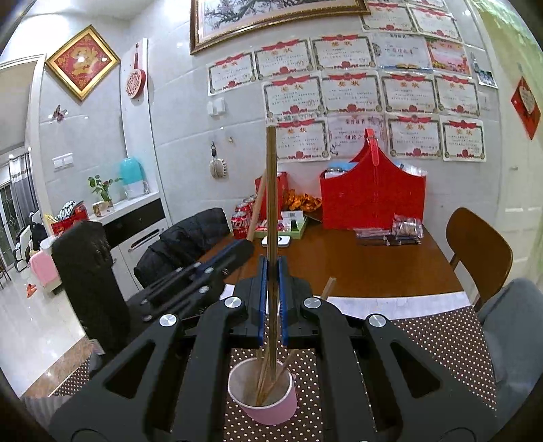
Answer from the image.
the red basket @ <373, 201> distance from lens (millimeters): 693
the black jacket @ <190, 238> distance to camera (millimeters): 779
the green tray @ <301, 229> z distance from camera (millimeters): 777
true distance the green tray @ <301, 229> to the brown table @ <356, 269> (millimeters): 287
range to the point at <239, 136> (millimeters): 1006
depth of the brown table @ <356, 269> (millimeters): 537
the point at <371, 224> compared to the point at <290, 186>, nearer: point at <371, 224>
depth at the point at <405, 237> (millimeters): 617
